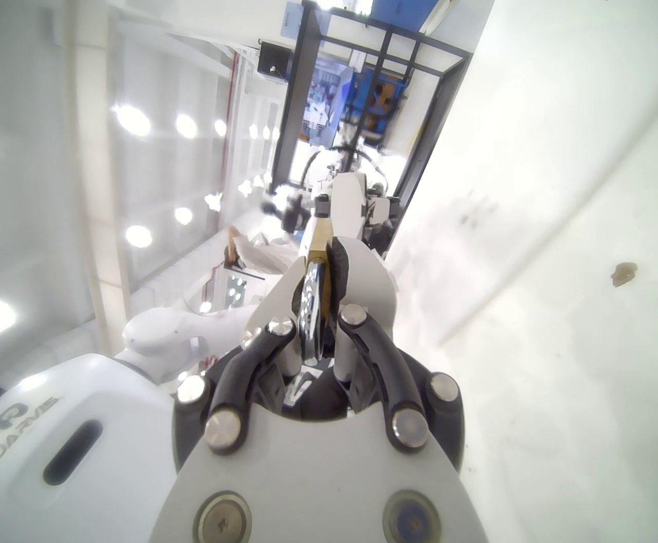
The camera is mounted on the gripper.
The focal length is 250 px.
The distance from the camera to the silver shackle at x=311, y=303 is 10 cm.
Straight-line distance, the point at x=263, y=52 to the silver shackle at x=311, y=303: 532 cm.
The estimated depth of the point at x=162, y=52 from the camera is 330 cm.
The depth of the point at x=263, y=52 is 396 cm.
